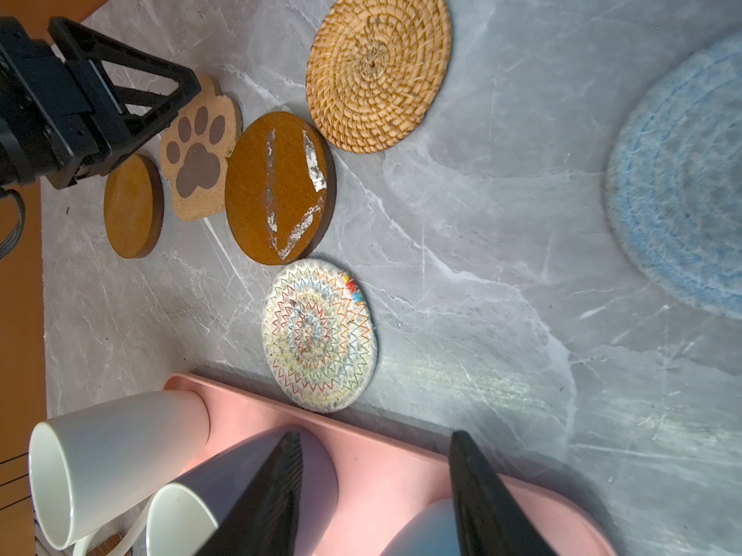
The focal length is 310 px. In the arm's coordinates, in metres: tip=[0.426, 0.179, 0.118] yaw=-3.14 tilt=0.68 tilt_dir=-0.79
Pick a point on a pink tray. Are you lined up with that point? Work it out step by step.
Pink tray: pixel (380, 482)
Where the gripper would land if lowered straight down: (463, 359)
Offset right in the image ~ -0.055 m
Offset up in the image ~ -0.084 m
Image right, in the arm's axes = (cos(yaw), sin(yaw)) = (cos(-3.14), sin(-3.14)) = (-1.000, -0.002)
Image up, in the arm's axes = (-sin(yaw), cos(yaw)) = (0.002, -1.000)
Move = offset right * image right + offset up * image up = -0.055 * (-1.000, -0.002) + (-0.084) * (0.002, -1.000) = (0.055, 0.084) m
Target = tip + move = (0.426, 0.179) + (0.055, 0.084) = (0.481, 0.263) m
Length of the move = sqrt(0.055**2 + 0.084**2) = 0.100 m
Lined up (within 0.02 m)? 0.100 >= 0.02, so no
